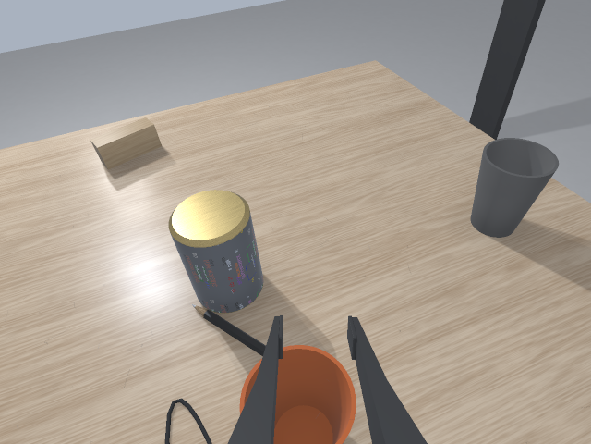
> If you stretched a string from the pencil seen at (232, 330) straight to the cup seen at (309, 397), how long would it be?
Roughly 10 centimeters.
> Can you tell how much farther the camera is from the pencil seen at (232, 330) than from the cup seen at (309, 397)?
Roughly 6 centimeters.
> Measure the straight-line distance from the can seen at (218, 249) to the block seen at (126, 142).
Roughly 36 centimeters.
> what is distance of the can seen at (218, 249) to the camera
Roughly 33 centimeters.
